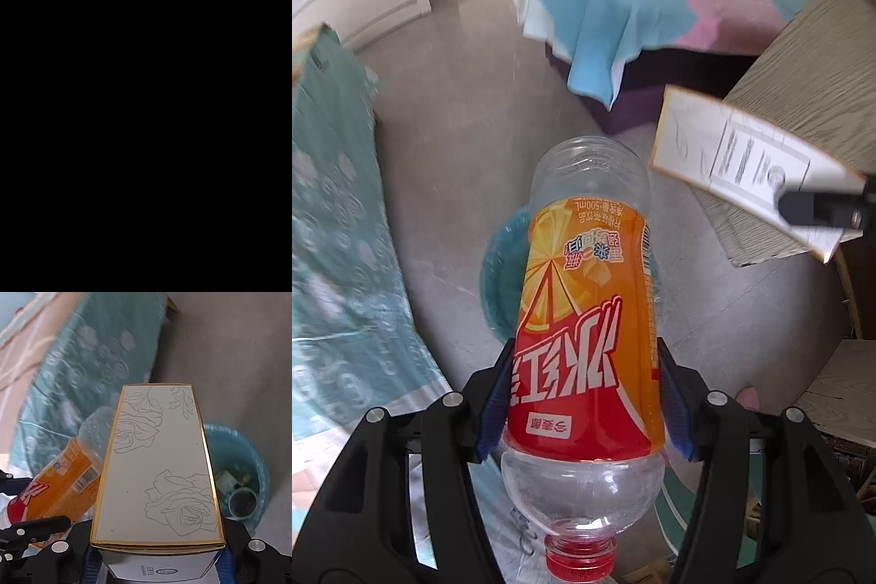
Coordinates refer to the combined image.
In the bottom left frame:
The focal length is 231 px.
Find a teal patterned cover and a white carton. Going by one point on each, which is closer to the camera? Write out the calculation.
Teal patterned cover: pixel (88, 360), depth ≈ 54.0 cm
White carton: pixel (159, 472), depth ≈ 10.2 cm
Comparison: 10.2 < 54.0
Closer: white carton
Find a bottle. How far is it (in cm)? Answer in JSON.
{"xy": [65, 479], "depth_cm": 18.1}
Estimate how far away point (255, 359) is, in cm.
66.0
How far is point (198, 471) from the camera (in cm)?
10.1
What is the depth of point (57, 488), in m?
0.18
